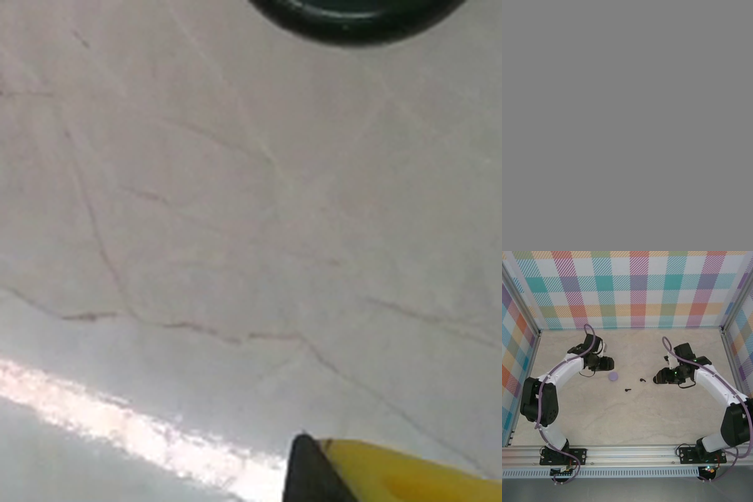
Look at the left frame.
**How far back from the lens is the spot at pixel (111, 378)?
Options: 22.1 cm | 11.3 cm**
22.1 cm

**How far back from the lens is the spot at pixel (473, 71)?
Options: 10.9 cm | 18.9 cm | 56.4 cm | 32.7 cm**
18.9 cm

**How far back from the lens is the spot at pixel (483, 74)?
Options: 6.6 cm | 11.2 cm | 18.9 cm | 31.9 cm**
18.9 cm

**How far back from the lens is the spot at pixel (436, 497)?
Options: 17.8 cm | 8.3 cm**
8.3 cm

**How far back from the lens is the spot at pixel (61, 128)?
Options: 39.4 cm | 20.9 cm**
20.9 cm

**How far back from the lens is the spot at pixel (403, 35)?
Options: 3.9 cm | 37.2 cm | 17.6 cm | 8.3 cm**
17.6 cm

